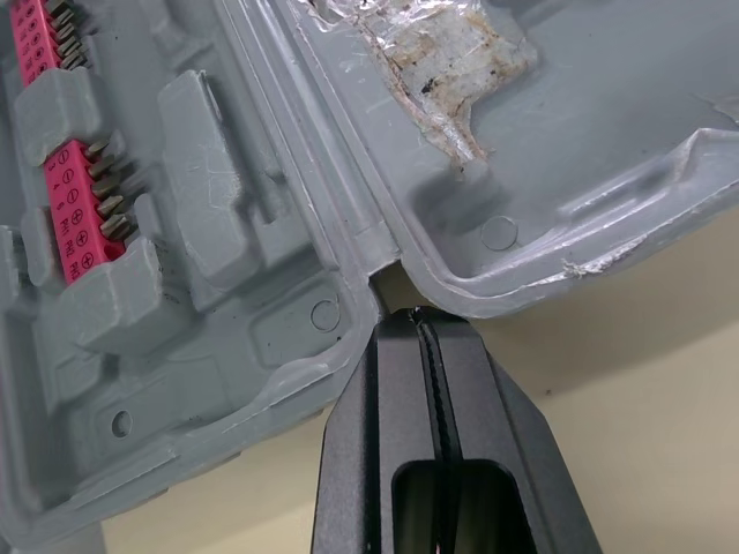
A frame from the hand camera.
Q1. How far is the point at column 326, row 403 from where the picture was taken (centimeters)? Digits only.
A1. 9.7

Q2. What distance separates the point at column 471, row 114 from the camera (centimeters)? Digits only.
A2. 11.2

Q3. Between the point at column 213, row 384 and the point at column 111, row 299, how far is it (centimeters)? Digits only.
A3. 3.7

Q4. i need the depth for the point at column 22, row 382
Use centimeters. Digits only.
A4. 13.6

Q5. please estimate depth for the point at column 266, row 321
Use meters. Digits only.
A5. 0.119

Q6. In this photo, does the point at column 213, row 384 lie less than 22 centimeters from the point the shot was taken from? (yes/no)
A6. yes

